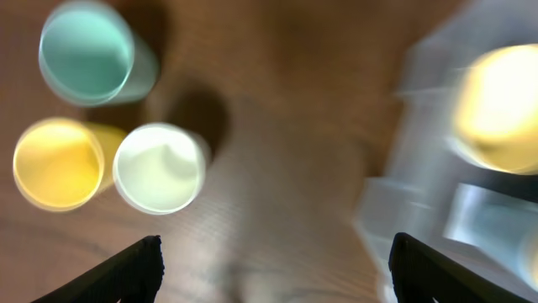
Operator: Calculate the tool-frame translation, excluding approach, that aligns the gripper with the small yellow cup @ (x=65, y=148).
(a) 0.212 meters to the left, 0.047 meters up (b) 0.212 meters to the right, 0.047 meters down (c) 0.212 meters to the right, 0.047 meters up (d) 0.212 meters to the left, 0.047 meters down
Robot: d
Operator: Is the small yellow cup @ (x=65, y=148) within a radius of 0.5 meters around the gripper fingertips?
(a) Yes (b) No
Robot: a
